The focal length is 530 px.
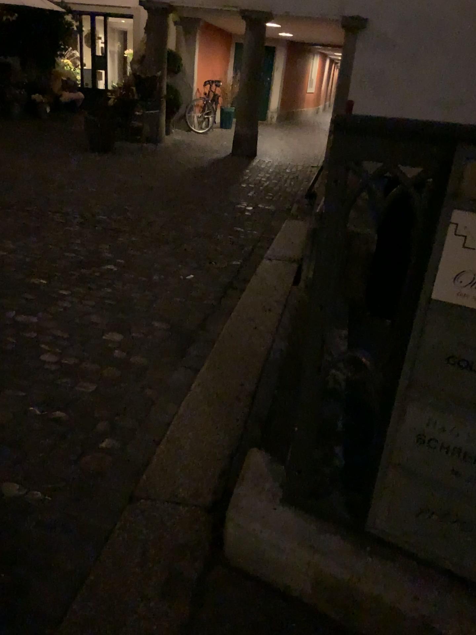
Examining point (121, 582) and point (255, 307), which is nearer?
point (121, 582)

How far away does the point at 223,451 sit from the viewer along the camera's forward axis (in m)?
1.95

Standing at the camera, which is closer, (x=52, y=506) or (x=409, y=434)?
(x=409, y=434)

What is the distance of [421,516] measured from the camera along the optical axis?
121 cm

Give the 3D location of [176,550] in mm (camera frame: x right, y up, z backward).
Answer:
(-176, -694, -1521)

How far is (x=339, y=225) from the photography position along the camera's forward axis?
1.20 m

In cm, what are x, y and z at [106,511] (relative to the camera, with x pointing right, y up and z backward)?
(-42, -65, -171)

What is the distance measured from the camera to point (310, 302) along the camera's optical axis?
49.7 inches

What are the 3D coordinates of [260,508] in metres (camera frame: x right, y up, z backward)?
(0.06, -0.54, -1.42)

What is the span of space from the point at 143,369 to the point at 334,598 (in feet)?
4.79

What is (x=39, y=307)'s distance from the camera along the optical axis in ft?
9.92

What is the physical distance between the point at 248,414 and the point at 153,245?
2.48 meters

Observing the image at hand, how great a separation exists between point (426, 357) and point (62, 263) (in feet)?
10.2

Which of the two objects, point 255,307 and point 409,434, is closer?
point 409,434

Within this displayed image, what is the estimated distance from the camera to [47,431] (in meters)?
2.04

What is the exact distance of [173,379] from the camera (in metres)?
2.48

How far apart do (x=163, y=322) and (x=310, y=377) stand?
1.85 metres

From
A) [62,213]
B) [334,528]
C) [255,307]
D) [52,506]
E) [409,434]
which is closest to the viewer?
[409,434]

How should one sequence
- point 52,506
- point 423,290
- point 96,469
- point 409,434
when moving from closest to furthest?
point 423,290 → point 409,434 → point 52,506 → point 96,469

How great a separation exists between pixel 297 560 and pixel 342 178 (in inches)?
37.3

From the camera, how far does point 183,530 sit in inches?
62.6

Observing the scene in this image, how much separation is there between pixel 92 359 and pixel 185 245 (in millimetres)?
2089

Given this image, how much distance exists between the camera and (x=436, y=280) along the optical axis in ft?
3.37
